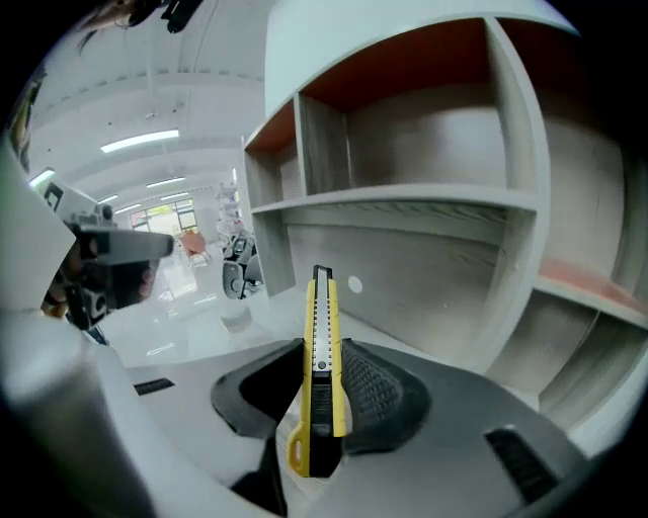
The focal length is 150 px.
What's the depth of the knife in this frame (cm)?

About 12.4 centimetres.

How far does the camera sit from the spot at pixel (382, 313) (cm)?

About 37.6 centimetres.

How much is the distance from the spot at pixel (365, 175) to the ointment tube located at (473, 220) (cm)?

I can't find the ointment tube in this picture.

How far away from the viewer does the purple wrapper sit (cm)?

I can't answer that: there isn't a purple wrapper in the photo.

